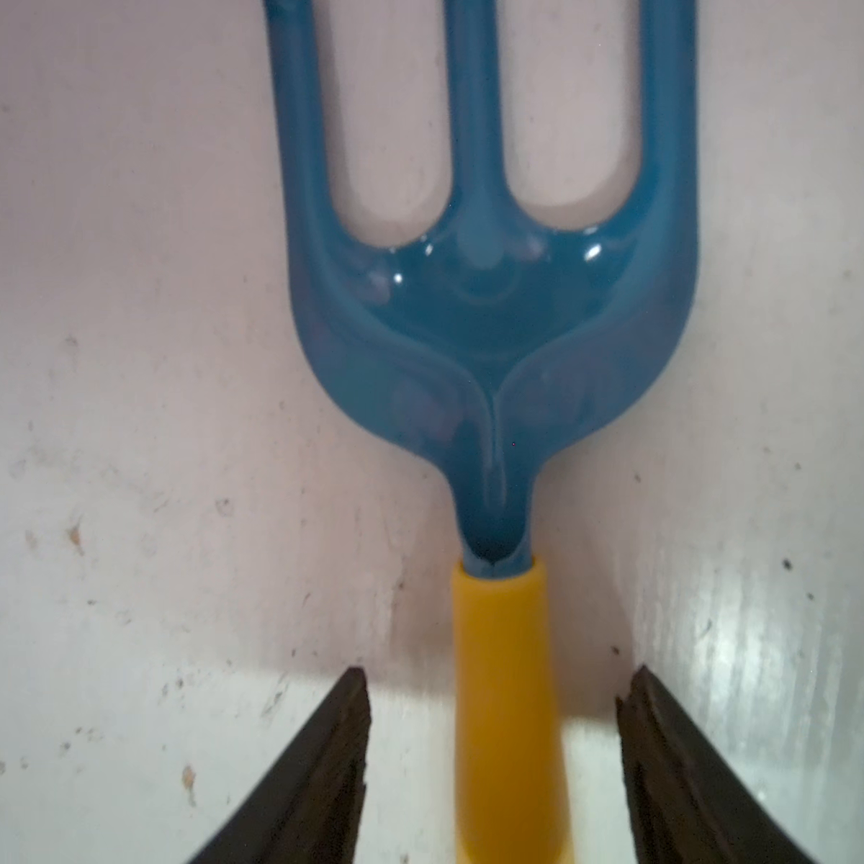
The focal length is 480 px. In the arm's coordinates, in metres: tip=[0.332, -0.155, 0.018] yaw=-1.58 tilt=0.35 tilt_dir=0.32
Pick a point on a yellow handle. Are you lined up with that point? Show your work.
Yellow handle: at (508, 763)
Spot straight below the gripper: (493, 698)
Gap right in the picture ~ 0.003 m
Gap up in the picture ~ -0.004 m
Picture right, in the arm's axes = (cos(yaw), sin(yaw)) = (cos(-1.58), sin(-1.58)) = (-0.009, -1.000)
Picture up, in the arm's axes = (-sin(yaw), cos(yaw)) = (1.000, -0.009)
Move = gap right * picture right + gap up * picture up = 0.003 * (-0.009, -1.000) + (-0.004) * (1.000, -0.009) = (-0.004, -0.003) m
New position = tip + move = (0.332, -0.155) + (-0.004, -0.003) = (0.328, -0.158) m
Length of the move = sqrt((-0.004)**2 + (-0.003)**2) = 0.005 m
Lined up (within 0.02 m)? 0.005 < 0.02, so yes
